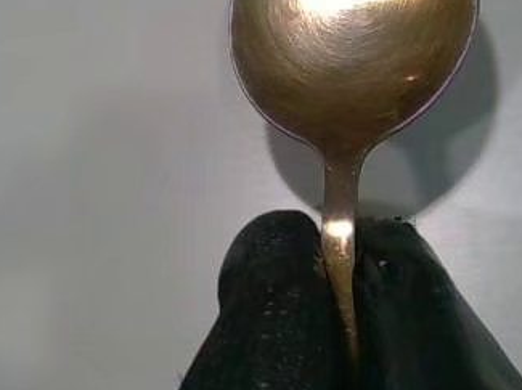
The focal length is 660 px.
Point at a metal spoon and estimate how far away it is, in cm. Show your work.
Position in the image: (355, 5)
Edges: (233, 47), (421, 113)
Apparent size = sqrt((421 - 233)^2 + (113 - 47)^2) = 199 px
Physical size ≈ 3.4 cm
Depth = focal length * physical size / apparent size = 660 * 3.4 / 199 = 11.3 cm
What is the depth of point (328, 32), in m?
0.108
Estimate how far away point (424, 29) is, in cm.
10.4
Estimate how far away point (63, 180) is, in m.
0.140
